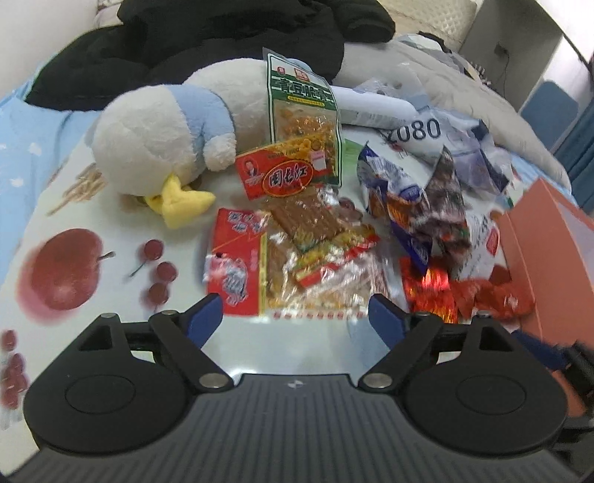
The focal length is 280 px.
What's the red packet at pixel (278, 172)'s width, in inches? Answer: 2.1 in
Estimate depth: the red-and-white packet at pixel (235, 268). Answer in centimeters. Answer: 23.1 cm
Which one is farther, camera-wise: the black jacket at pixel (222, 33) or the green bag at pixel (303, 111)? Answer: the black jacket
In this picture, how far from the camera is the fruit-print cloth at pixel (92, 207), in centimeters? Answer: 22.5 cm
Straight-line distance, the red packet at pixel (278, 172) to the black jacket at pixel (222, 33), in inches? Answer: 12.3 in
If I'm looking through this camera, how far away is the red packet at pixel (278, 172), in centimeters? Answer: 26.1 cm
